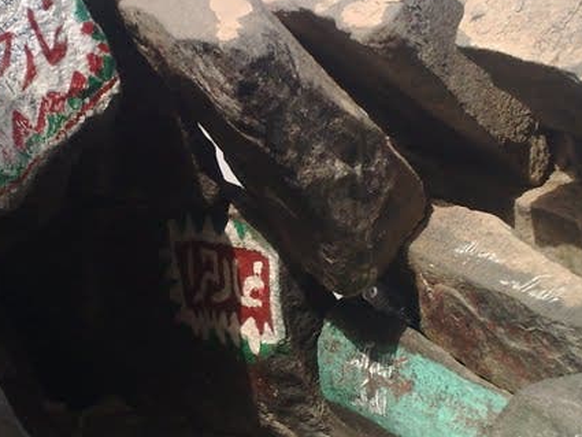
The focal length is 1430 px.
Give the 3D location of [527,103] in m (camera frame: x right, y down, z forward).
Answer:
(0.77, -0.38, 4.73)

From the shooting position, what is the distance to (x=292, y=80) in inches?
189

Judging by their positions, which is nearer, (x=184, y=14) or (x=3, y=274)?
(x=184, y=14)

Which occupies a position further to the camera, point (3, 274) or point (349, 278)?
point (3, 274)

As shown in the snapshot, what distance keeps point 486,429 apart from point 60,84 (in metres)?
1.87

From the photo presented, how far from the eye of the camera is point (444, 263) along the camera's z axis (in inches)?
201

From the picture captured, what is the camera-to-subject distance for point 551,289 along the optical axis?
4.79 meters

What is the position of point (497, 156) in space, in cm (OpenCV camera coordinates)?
(76, -23, 532)

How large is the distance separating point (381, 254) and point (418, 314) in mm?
308

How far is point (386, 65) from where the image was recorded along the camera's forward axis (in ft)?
16.7

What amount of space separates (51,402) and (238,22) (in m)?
2.42

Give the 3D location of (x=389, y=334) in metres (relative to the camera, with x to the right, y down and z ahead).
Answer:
(0.36, 0.43, 5.31)

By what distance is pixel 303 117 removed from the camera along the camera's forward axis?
4.85 metres

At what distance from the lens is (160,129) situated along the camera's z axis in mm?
5844

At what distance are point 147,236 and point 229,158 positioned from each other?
0.96 m

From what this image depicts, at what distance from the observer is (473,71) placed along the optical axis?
204 inches

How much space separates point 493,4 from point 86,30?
4.48ft

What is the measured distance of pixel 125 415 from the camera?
6.30 metres

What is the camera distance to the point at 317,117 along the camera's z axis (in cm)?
488

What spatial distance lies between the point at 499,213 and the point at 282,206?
854 millimetres

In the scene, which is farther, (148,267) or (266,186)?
(148,267)
